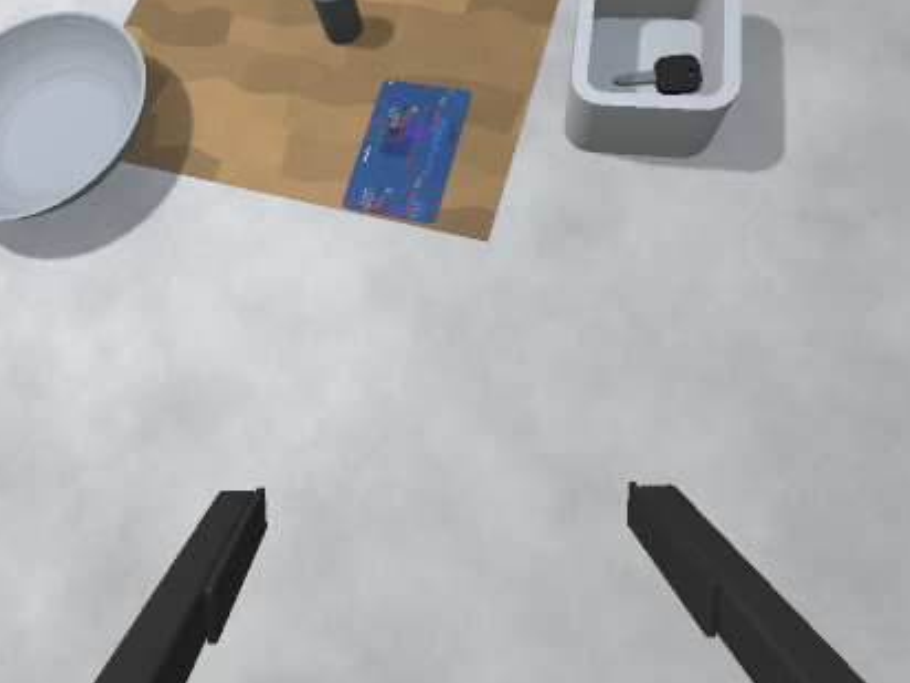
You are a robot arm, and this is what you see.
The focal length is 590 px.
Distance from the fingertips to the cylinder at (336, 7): 30.1 cm.
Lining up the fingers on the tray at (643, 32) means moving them 12.5 cm to the right and 16.3 cm up.
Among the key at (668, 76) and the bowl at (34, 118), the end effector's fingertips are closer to the key.
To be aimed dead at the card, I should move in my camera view up.
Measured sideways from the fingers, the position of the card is 0.8 cm to the left.
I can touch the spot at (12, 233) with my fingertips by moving 24.8 cm to the left, 5.0 cm up and 23.9 cm forward.
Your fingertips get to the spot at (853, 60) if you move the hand 22.6 cm to the right, 14.2 cm up and 20.2 cm forward.
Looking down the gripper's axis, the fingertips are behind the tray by 22.8 cm.
